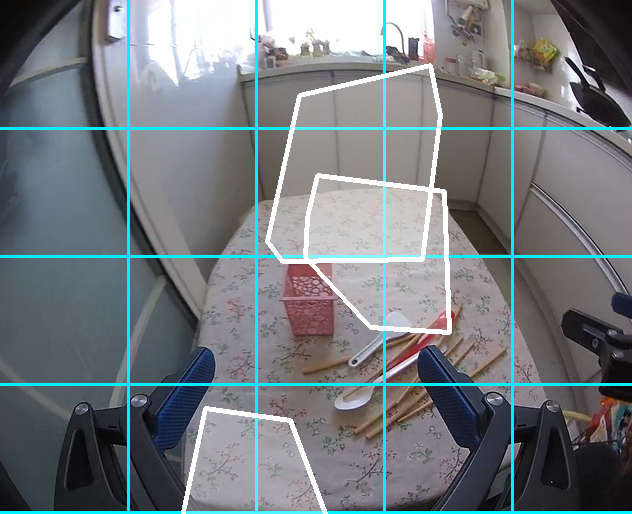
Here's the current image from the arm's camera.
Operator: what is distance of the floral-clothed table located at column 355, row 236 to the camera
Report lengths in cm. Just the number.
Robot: 58.6
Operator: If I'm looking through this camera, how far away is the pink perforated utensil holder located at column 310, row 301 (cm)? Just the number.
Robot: 33.0
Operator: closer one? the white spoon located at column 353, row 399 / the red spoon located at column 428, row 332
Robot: white spoon
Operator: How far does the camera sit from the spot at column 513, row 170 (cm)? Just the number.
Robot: 76.4
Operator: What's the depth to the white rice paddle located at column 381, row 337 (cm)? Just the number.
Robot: 37.8
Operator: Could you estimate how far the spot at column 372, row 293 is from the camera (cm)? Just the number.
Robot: 45.0
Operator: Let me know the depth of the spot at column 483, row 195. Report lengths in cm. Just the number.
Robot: 106.9
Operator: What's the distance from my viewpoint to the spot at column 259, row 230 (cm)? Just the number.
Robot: 62.7
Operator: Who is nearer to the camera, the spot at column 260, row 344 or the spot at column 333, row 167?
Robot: spot at column 260, row 344
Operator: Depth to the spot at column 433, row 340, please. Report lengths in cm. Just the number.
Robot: 35.9
